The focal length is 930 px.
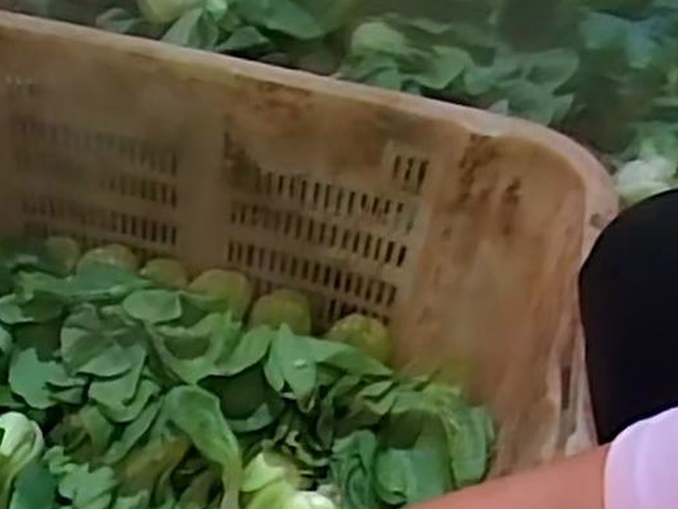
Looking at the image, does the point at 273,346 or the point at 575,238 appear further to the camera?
the point at 273,346

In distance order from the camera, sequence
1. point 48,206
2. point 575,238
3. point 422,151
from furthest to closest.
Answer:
point 48,206 → point 422,151 → point 575,238

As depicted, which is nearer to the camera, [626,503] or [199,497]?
[626,503]

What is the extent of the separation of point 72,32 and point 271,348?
332mm

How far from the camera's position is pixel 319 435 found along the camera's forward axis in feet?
2.726

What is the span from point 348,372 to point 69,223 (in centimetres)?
33.8

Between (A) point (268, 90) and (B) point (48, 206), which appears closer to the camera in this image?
(A) point (268, 90)

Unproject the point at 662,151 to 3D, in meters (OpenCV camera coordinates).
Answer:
(0.409, -0.133, 1.290)

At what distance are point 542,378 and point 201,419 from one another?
0.285 metres

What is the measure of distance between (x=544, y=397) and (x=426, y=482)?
168 mm

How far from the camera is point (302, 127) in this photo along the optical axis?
0.807 meters

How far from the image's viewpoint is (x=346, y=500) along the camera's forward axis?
796 mm

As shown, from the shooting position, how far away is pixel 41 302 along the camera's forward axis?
33.22 inches

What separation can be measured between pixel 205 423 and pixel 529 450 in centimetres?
27.2

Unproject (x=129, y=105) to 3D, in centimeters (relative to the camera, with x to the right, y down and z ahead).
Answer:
(-19.2, -13.6, 83.2)

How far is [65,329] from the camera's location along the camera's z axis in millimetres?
831

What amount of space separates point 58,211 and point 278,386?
1.034 feet

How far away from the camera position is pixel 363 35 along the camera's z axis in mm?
973

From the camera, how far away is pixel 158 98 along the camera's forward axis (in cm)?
81.6

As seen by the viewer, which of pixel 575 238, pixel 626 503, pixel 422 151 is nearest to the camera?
pixel 626 503

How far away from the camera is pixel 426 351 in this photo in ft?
3.077

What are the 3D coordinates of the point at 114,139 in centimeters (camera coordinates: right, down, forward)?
(-21.5, -11.0, 86.8)

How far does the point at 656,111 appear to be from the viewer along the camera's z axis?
1413 mm
